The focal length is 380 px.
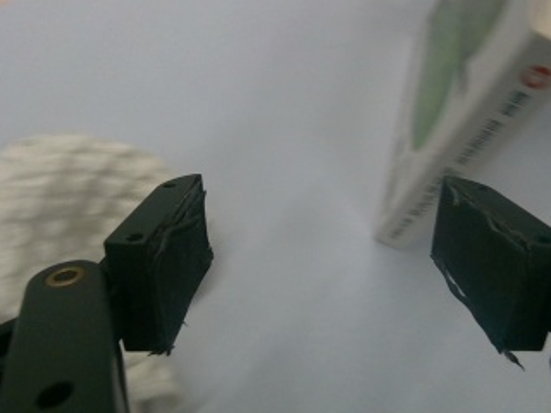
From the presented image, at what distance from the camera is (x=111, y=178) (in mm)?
155

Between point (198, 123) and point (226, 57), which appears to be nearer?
point (198, 123)

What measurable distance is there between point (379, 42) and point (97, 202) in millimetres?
228

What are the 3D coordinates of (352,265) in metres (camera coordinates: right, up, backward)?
(0.040, -0.031, -0.191)

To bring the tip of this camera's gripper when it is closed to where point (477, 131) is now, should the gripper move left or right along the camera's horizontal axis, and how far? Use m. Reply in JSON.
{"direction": "right", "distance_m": 0.046}

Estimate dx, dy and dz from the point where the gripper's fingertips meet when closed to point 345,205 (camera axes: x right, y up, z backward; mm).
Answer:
(22, 3, -96)

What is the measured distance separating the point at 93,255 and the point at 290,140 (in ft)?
0.414

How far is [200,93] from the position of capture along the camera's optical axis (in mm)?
248

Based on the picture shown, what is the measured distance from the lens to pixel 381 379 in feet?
0.540

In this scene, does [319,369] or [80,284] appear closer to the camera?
[80,284]

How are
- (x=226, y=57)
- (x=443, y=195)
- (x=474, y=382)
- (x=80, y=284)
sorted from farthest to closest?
1. (x=226, y=57)
2. (x=474, y=382)
3. (x=443, y=195)
4. (x=80, y=284)

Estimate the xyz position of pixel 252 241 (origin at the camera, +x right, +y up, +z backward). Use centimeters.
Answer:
(-1.2, -1.8, -19.7)

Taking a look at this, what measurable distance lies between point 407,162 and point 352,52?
0.443 ft

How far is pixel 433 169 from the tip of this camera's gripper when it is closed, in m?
0.048

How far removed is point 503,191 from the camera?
21.2cm

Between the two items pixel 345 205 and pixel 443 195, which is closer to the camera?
pixel 443 195

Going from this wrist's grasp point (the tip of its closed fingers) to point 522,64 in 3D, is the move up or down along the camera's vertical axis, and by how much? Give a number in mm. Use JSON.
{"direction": "up", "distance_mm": 38}

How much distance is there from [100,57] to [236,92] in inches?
3.91

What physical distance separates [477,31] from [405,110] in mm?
92

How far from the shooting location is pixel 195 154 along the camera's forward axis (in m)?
0.224

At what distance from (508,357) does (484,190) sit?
0.393 ft

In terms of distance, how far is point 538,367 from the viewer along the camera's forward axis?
0.546 feet

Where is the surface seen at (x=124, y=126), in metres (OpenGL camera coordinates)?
(-0.092, 0.049, -0.234)

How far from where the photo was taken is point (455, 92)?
0.130 meters

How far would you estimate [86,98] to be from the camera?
245 mm

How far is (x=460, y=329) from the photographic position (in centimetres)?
17.5

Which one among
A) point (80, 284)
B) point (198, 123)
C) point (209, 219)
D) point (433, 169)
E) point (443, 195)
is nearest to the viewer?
point (80, 284)
